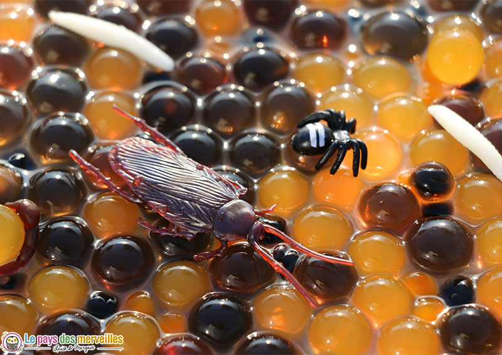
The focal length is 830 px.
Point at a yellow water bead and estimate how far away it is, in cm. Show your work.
Position in the image: (408, 338)
Opposite edges: (378, 338), (438, 338)
Span in the image = 438 − 378 = 60 px
True span ≈ 1.4 cm
Distance = focal length × true span ÷ span in the image = 830 × 1.4 ÷ 60 = 19.4 cm
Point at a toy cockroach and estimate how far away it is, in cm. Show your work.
Position in the image: (190, 197)
Opposite edges: (69, 152), (351, 262)
Span in the image = √((351 − 69)² + (262 − 152)²) = 303 px
True span ≈ 7.3 cm
Distance = focal length × true span ÷ span in the image = 830 × 7.3 ÷ 303 = 20.0 cm
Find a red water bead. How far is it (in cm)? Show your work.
Position in the image: (388, 206)
Opposite edges: (359, 204), (419, 208)
Span in the image = √((419 − 359)² + (208 − 204)²) = 60 px
True span ≈ 1.5 cm
Distance = focal length × true span ÷ span in the image = 830 × 1.5 ÷ 60 = 20.8 cm
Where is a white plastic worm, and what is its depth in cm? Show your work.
Position in the image: (114, 37)
Opposite edges: (49, 12), (173, 62)
Span in the image = √((173 − 49)² + (62 − 12)²) = 134 px
True span ≈ 3.7 cm
Distance = focal length × true span ÷ span in the image = 830 × 3.7 ÷ 134 = 22.9 cm
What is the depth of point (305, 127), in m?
0.211
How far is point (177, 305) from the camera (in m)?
0.200
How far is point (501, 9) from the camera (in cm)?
23.2
